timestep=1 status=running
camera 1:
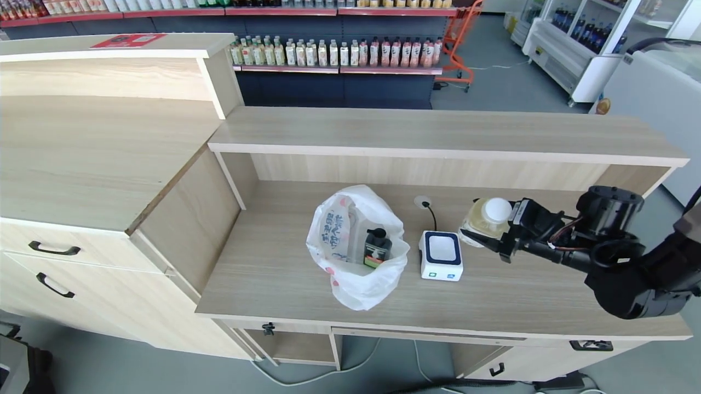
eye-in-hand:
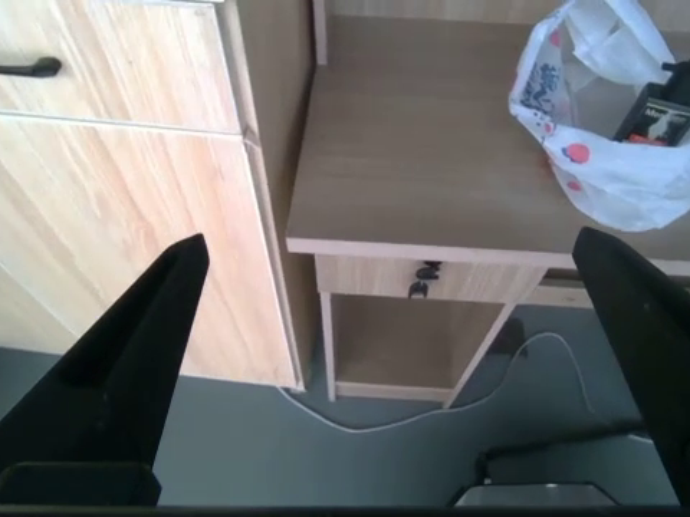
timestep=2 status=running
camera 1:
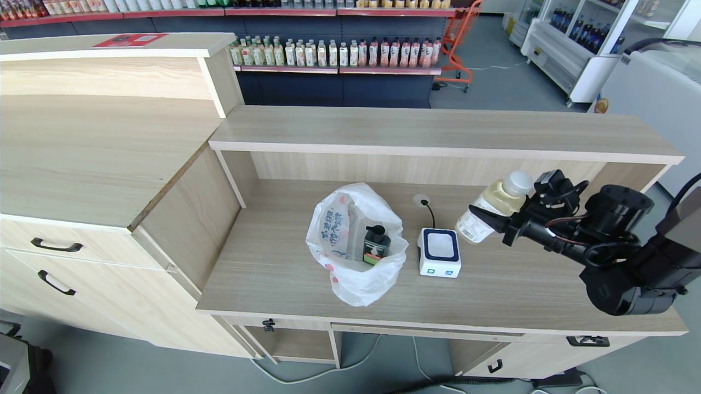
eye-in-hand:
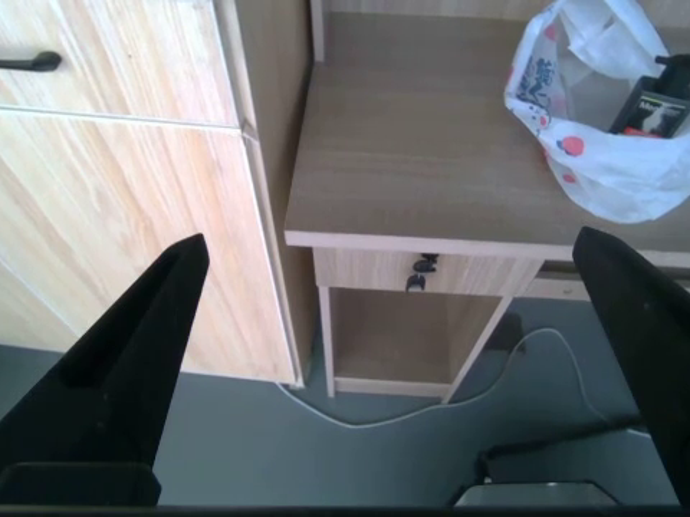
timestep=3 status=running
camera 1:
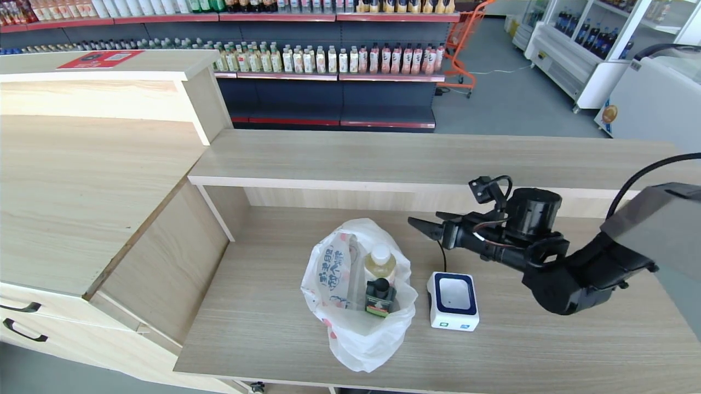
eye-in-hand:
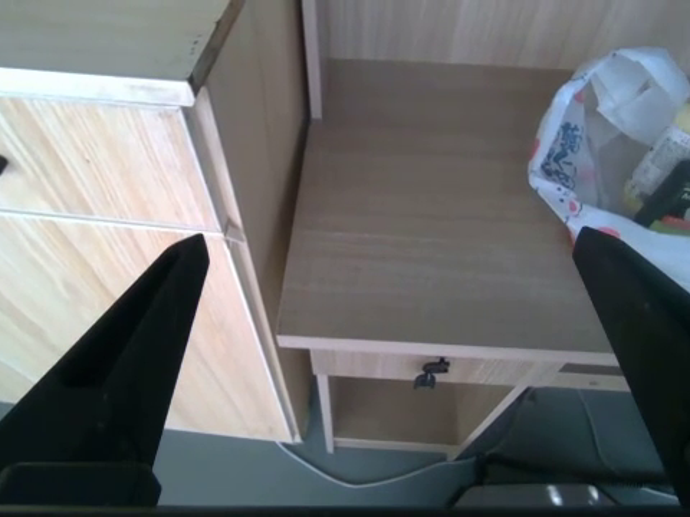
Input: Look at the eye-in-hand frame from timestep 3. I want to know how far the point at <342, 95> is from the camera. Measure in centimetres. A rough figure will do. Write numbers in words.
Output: Sixty-nine centimetres
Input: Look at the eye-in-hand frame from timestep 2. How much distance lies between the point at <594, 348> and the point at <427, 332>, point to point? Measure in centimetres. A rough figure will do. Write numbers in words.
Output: Forty-seven centimetres
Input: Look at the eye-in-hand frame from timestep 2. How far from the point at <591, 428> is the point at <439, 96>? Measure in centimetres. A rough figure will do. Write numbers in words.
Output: Ninety centimetres
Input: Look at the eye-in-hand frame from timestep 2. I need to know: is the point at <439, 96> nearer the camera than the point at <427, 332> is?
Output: Yep
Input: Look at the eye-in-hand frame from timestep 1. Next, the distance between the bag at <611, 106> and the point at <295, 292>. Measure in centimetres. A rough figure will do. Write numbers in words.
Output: Fifty-five centimetres
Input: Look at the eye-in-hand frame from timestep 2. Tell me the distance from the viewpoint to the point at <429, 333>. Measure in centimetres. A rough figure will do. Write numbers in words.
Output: One hundred fourteen centimetres
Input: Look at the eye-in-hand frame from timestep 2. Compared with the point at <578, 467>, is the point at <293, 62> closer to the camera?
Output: Yep
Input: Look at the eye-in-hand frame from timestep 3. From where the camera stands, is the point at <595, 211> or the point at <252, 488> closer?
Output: The point at <595, 211>
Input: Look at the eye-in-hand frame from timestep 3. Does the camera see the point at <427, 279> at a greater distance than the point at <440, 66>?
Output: Nope
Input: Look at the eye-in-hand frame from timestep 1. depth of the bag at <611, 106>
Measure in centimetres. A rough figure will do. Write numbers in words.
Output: Sixty-six centimetres
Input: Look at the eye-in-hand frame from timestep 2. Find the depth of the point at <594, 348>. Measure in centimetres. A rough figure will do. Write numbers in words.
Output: One hundred twenty-five centimetres
